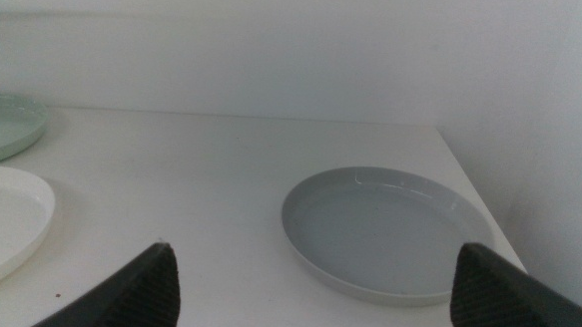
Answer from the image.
- When you look at this picture and think about how far things are from the camera, which would you say is nearer, the surface at <239, 282> or the surface at <509, 223>? Use a full sentence.
- Measured from the camera, the closer of the surface at <239, 282> and the surface at <509, 223> is the surface at <239, 282>.
- Please report the distance between the lens and the surface at <329, 38>. Use a full sentence.
- Judging by eye, the surface at <329, 38> is 58.1 cm from the camera.
- When you look at this picture and think about how far things are from the camera, which would you say is nearer, the surface at <297, 236> or the surface at <276, 197>? Use a full sentence.
- Out of the surface at <297, 236> and the surface at <276, 197>, closest to the camera is the surface at <297, 236>.
- How far would I have to move to get from the surface at <509, 223> to the surface at <329, 38> in a straight line? Use a full sentence.
- The segment joining the surface at <509, 223> and the surface at <329, 38> has a length of 39.3 cm.
- Give me the depth of the surface at <215, 28>. Tell me briefly.
- The depth of the surface at <215, 28> is 57.5 cm.
- Quick check: how far is the surface at <239, 282> from the surface at <440, 271>? Use a full sentence.
- The direct distance between the surface at <239, 282> and the surface at <440, 271> works out to 16.4 cm.
- What's the z-distance of the surface at <440, 271> from the camera? Use a full sentence.
- The camera sees the surface at <440, 271> at a depth of 37.3 cm.
